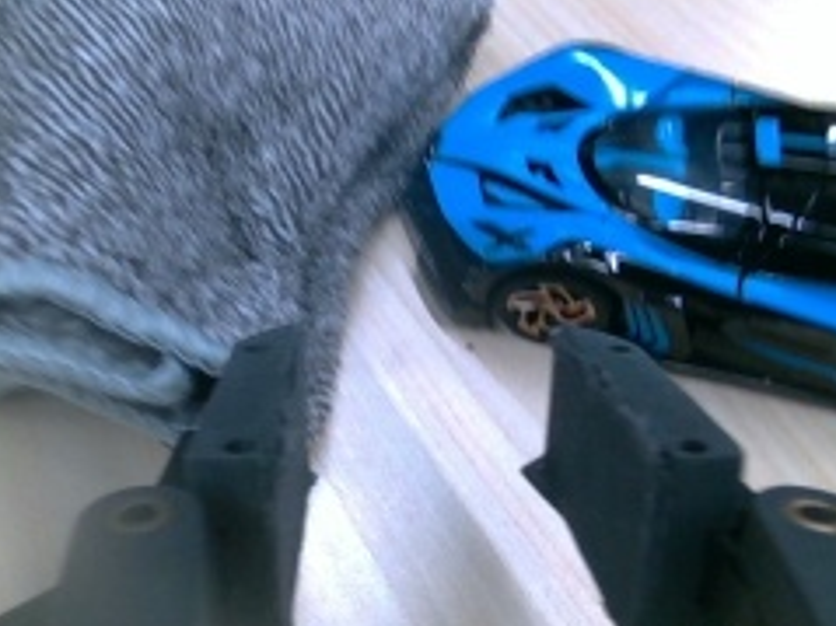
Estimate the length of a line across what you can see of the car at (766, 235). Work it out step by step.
Actual size ~ 5.5 cm
Endpoints: (746, 377), (786, 100)
Apparent size = sqrt((786 - 746)**2 + (377 - 100)**2) = 280 px
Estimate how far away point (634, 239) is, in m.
0.14
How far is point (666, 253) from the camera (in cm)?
13.7
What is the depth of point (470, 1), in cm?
17.4
